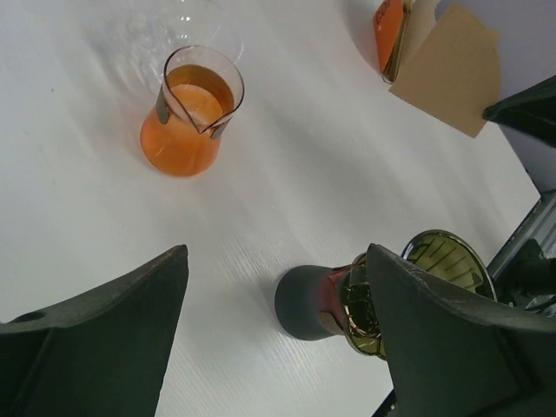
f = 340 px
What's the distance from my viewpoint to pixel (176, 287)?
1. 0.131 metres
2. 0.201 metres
1

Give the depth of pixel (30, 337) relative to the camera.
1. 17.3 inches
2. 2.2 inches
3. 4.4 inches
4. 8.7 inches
2

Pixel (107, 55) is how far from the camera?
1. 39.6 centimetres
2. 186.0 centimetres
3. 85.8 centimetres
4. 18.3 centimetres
1

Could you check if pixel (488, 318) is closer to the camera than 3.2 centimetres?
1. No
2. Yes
1

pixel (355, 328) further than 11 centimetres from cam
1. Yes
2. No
1

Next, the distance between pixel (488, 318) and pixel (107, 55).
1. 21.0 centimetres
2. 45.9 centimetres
2

